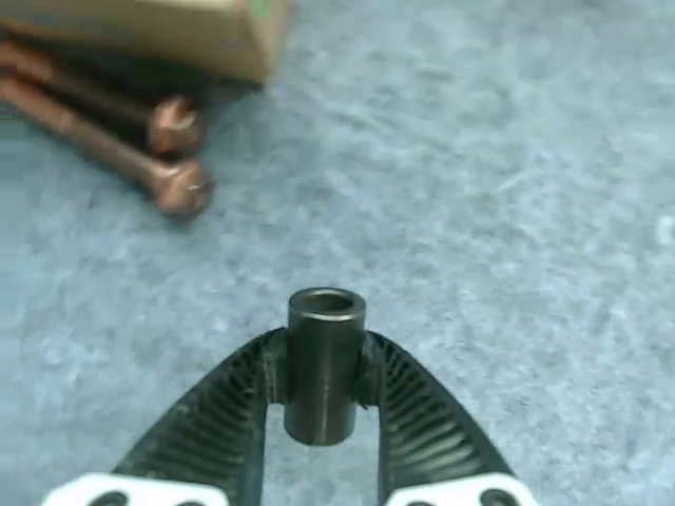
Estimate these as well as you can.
Q: If you measured straight from point (346, 241) to point (30, 37) with a ruler, what would you get? A rough figure will do.
A: 123 millimetres
Q: Find the depth of the bolt heads at (184, 191). A rough figure will do.
A: 144 millimetres
Q: Camera distance of point (380, 66)? A rough figure will do.
A: 154 millimetres
Q: How long would a straight line from the bolt heads at (184, 191) to point (380, 66) be? A rough figure will do.
A: 74 millimetres
